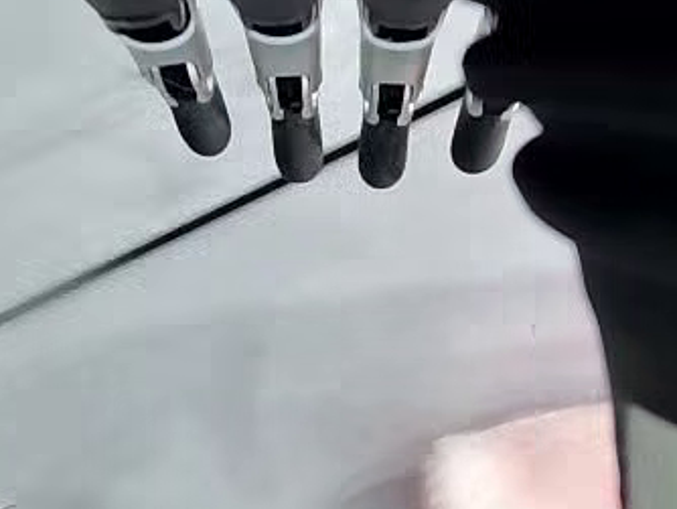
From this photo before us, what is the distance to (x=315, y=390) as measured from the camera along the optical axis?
0.344 m

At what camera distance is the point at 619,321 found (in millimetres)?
75

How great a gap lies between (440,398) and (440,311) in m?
0.052

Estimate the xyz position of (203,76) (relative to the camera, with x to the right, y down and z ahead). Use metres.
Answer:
(-0.031, -0.041, 0.148)

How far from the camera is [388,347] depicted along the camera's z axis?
1.062 feet

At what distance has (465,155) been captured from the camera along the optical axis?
0.168 metres

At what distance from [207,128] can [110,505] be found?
33.3 cm

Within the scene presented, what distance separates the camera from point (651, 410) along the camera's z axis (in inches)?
3.07

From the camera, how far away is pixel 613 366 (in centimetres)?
8.0

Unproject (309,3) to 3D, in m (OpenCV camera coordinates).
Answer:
(-0.006, -0.048, 0.123)

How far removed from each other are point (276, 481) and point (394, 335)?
0.128 meters

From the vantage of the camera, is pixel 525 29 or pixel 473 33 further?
pixel 473 33

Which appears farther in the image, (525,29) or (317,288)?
(317,288)

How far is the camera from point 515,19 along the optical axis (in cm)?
6.4

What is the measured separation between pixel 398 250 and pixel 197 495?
0.695 feet

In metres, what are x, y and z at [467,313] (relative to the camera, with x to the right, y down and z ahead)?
(0.063, 0.029, 0.307)

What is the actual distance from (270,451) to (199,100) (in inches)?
10.32

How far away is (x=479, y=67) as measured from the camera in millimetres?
72

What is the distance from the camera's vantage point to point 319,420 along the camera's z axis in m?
0.352

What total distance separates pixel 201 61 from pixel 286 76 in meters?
0.021
